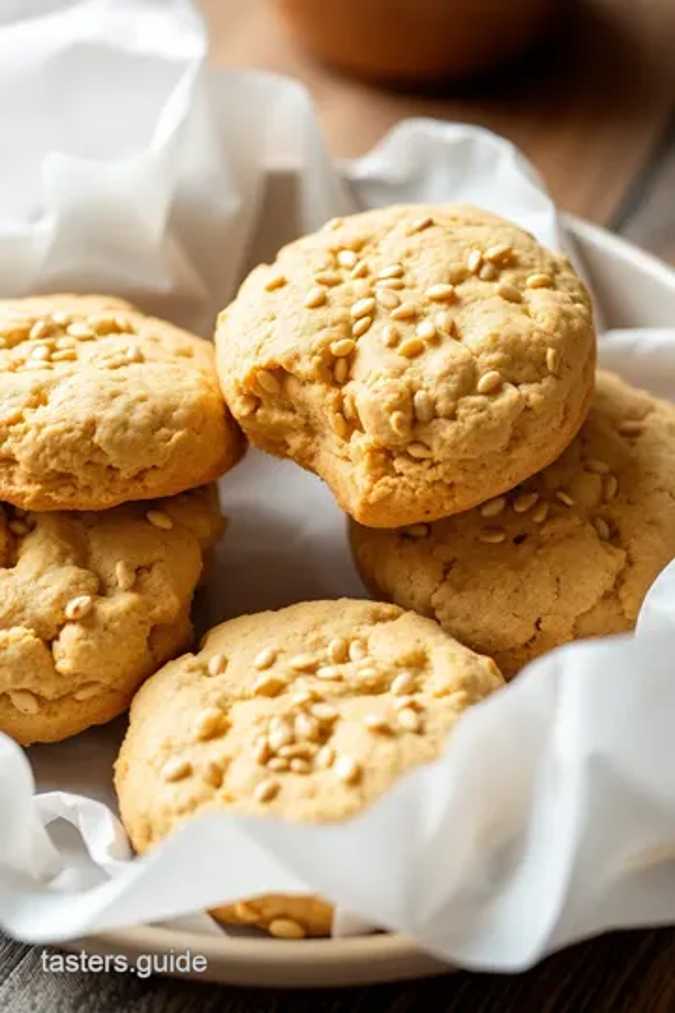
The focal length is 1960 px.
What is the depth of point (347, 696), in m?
0.280
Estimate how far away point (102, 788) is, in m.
0.300
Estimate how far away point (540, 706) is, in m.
0.254
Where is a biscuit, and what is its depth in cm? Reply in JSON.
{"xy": [295, 725], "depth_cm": 27.4}
